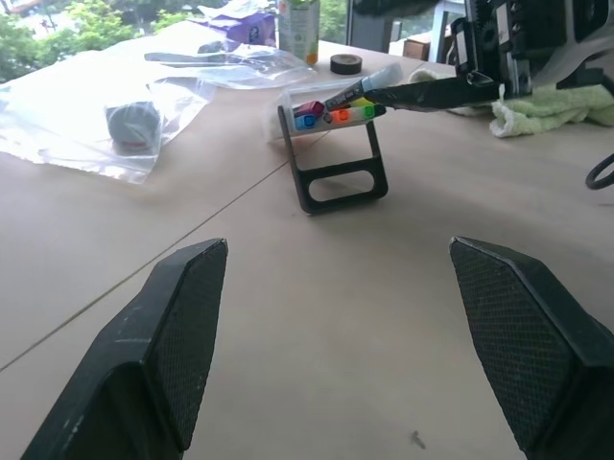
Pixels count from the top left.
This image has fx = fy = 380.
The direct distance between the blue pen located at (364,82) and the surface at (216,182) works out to 156 millimetres.
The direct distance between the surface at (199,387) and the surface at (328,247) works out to 212 millimetres.
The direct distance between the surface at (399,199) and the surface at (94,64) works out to 394 millimetres.
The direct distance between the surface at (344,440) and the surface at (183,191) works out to 242 millimetres.
